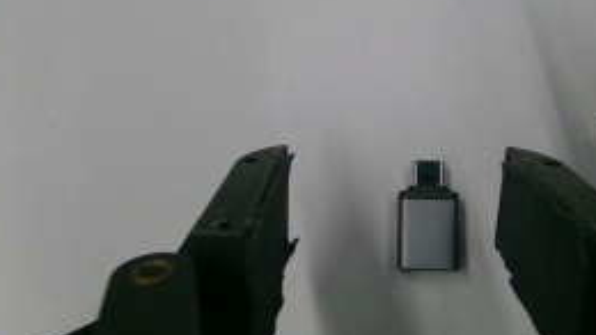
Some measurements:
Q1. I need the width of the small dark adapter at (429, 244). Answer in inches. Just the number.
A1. 0.5

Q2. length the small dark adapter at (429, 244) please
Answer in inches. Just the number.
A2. 1.0

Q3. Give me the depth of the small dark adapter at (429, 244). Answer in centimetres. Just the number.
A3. 11.4

